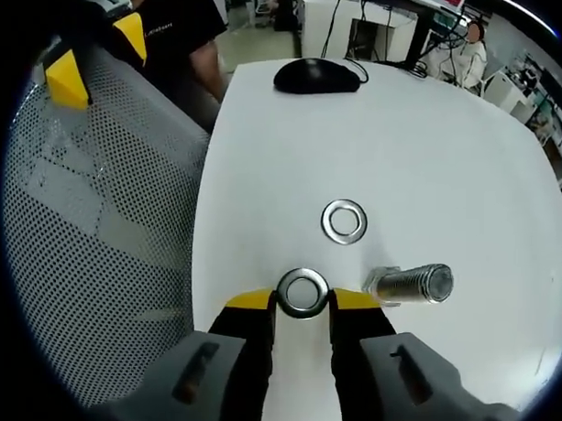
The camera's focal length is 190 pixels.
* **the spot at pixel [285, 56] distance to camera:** 171.8 centimeters.
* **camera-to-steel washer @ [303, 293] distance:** 12.6 centimeters.
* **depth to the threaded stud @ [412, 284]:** 6.9 centimeters.
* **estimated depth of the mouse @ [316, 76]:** 19.3 centimeters.
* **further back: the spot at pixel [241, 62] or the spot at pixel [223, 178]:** The spot at pixel [241, 62].
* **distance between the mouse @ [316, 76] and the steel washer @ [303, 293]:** 23.3 centimeters.
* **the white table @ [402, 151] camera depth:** 16.6 centimeters.
